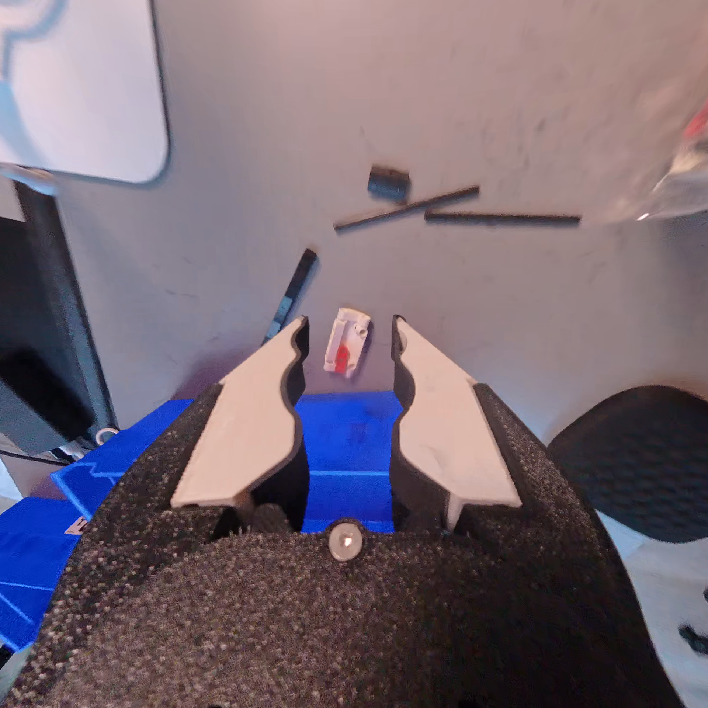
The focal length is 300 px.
[request] distance from camera to the point at (x=471, y=413)?
[reply] about 3.3 inches
[request] what's the real distance the point at (x=549, y=0) to the point at (x=166, y=179)
[reply] about 9.5 inches
[request] How far from the camera would you say the point at (x=549, y=0) is?
[reply] about 5.8 inches
[request] Work out how far the point at (x=491, y=385) is from the camera's viewpoint.
[reply] about 9.8 inches
[request] How much distance lies between the point at (x=471, y=413) and the point at (x=196, y=142), point to point?
[reply] about 9.2 inches
[request] i need the depth for the point at (x=65, y=215)
[reply] about 8.9 inches
[request] What distance separates the point at (x=656, y=399) from the point at (x=65, y=215)?
[reply] about 18.4 inches
[request] How far from the camera would you say the point at (x=656, y=399) is?
[reply] about 8.7 inches
